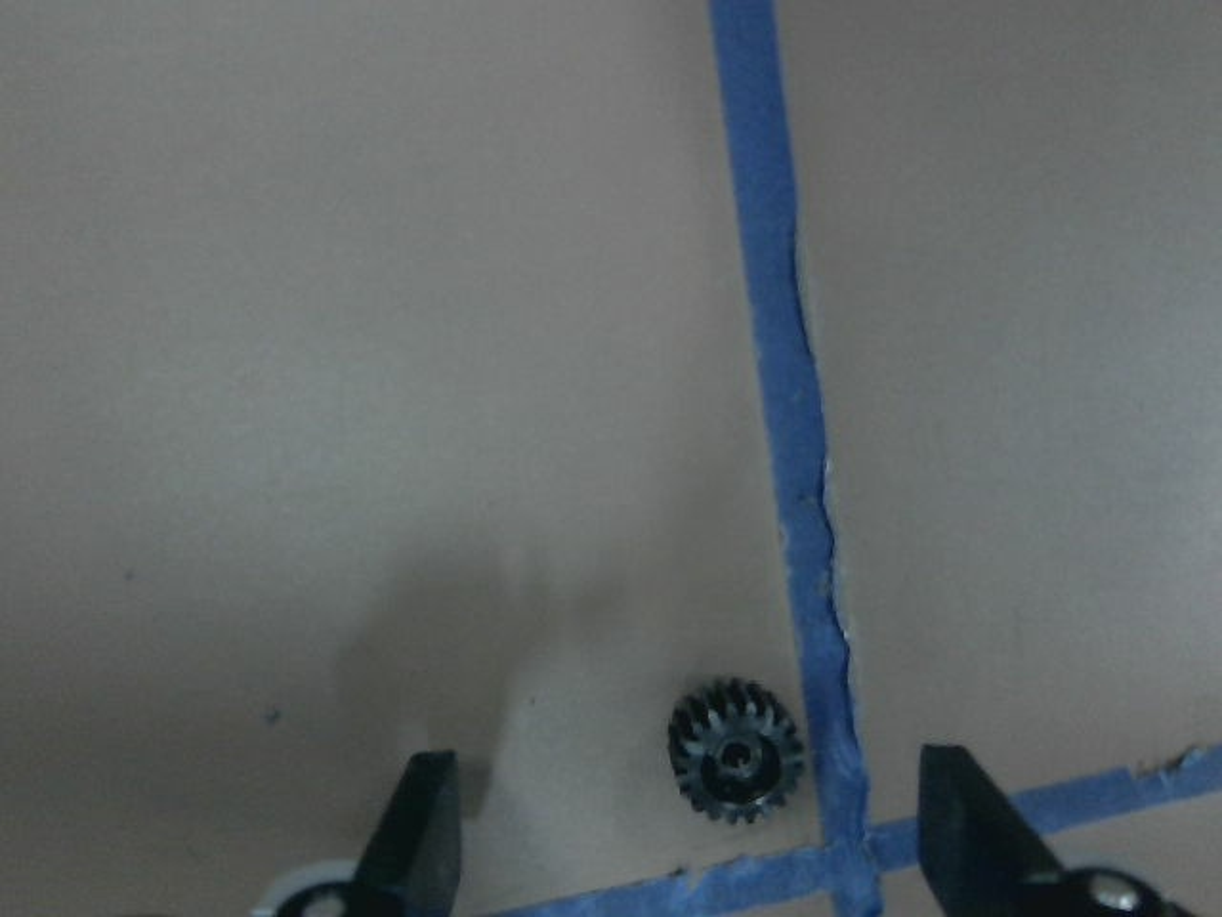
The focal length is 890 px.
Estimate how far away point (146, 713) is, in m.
0.145
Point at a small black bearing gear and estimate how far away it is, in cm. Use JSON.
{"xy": [737, 751], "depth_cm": 15.1}
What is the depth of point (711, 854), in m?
0.160
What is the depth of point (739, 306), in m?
0.143
